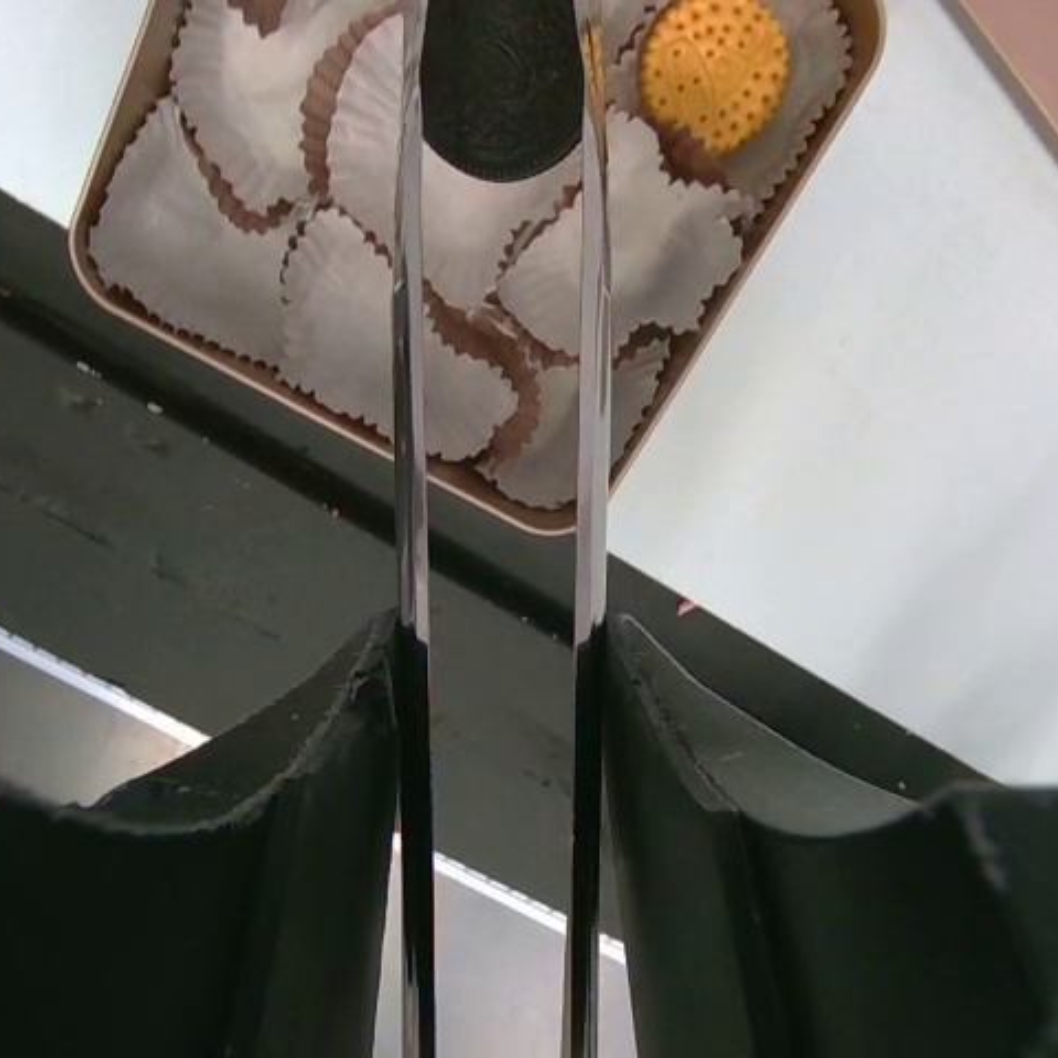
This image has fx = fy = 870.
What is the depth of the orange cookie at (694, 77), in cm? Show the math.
Actual size ≈ 4.7 cm
Edge pixels: (640, 77), (787, 77)
Size in the image = 787 - 640 = 147 px
Distance from the camera = focal length * actual size / size in the image = 870 * 4.7 / 147 = 27.8 cm
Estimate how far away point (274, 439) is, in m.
0.334
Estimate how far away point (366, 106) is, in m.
0.277
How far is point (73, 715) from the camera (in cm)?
36.8
